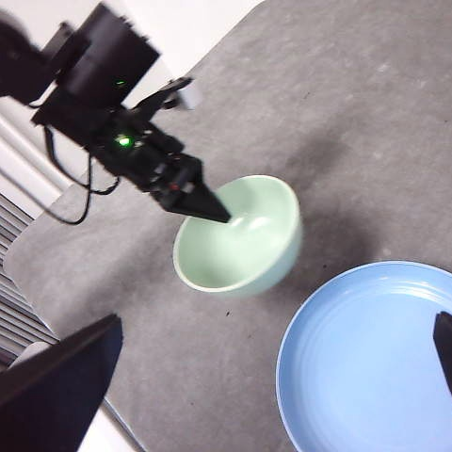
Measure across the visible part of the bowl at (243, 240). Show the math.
Physical span ≈ 13.2 cm
Edges: (192, 288), (293, 192)
Span in pixels = √((293 − 192)² + (288 − 192)²) = 139 px
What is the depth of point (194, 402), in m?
0.43
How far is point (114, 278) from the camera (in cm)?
59.2
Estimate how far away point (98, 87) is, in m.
0.34
